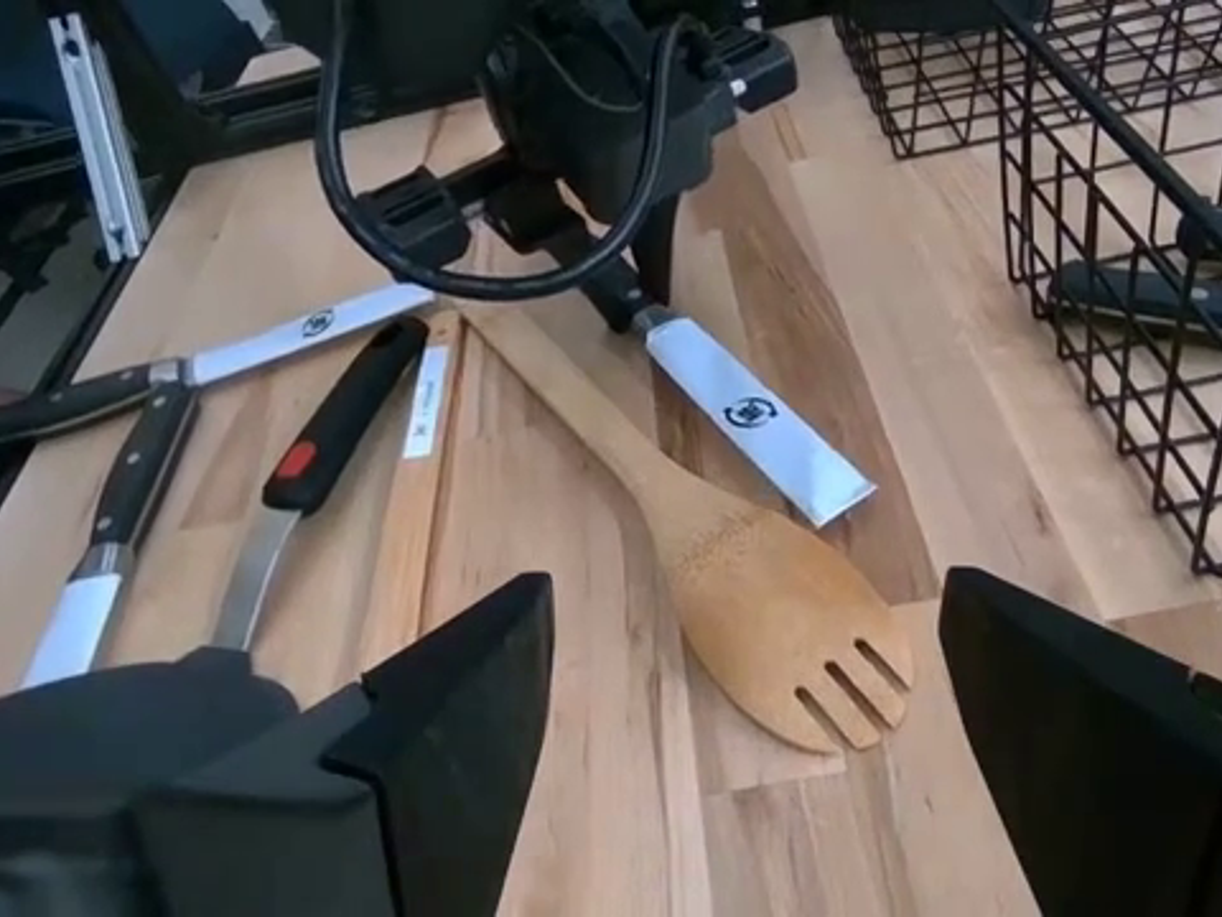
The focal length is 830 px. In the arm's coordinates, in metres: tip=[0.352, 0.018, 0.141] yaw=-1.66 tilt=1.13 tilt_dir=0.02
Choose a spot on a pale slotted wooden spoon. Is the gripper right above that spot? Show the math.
Pale slotted wooden spoon: pixel (729, 561)
Where the gripper would land: (847, 916)
Error right in the image ≈ -0.026 m
Error up in the image ≈ 0.110 m
Image right, in the arm's axes = (cos(yaw), sin(yaw)) = (cos(-1.66), sin(-1.66)) = (-0.089, -0.996)
Image up, in the arm's axes = (-sin(yaw), cos(yaw)) = (0.996, -0.089)
Move = error right × image right + error up × image up = -0.026 × (-0.089, -0.996) + 0.110 × (0.996, -0.089) = (0.112, 0.016) m
Target = tip + move = (0.352, 0.018) + (0.112, 0.016) = (0.464, 0.034) m
Length of the move = √(0.112² + 0.016²) = 0.113 m
Lined up (within 0.02 m)? 0.113 ≥ 0.02, so no
